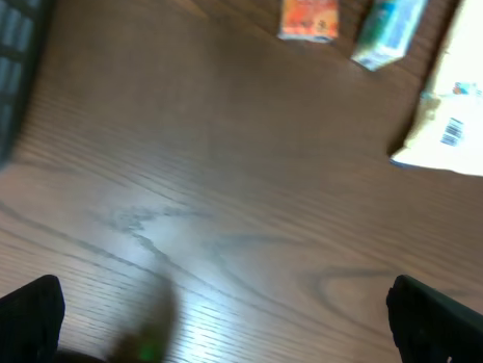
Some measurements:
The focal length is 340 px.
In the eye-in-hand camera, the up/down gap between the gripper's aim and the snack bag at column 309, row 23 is 6 cm up.
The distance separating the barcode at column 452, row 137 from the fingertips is 30 cm.
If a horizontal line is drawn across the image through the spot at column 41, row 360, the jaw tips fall above it.
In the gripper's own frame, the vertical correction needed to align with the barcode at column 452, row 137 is 3 cm down.
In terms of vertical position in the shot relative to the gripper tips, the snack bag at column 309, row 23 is further up.
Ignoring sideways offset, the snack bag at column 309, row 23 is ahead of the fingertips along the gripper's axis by 25 cm.
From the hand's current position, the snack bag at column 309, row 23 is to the right.
